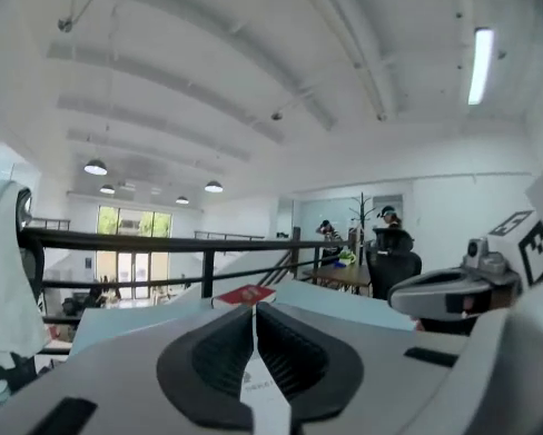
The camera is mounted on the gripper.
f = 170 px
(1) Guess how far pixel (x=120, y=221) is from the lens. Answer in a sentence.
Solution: The photo places pixel (x=120, y=221) at a depth of 4.55 meters.
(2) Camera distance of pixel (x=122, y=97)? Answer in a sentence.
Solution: Seen from the camera, pixel (x=122, y=97) lies at a depth of 2.23 meters.
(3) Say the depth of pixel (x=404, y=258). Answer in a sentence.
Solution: The distance from the camera to pixel (x=404, y=258) is 0.92 meters.
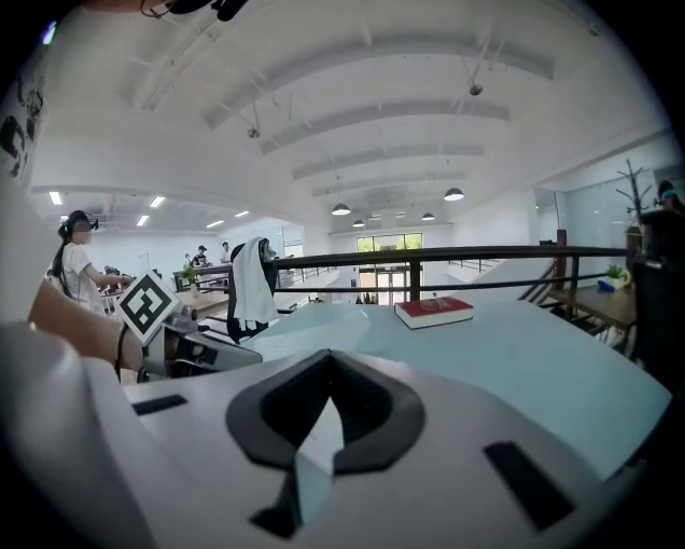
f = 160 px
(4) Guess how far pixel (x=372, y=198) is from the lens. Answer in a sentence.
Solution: The photo places pixel (x=372, y=198) at a depth of 5.83 meters.
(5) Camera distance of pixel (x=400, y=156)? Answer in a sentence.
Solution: Seen from the camera, pixel (x=400, y=156) lies at a depth of 3.62 meters.
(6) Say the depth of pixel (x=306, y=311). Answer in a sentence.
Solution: The distance from the camera to pixel (x=306, y=311) is 0.82 meters.
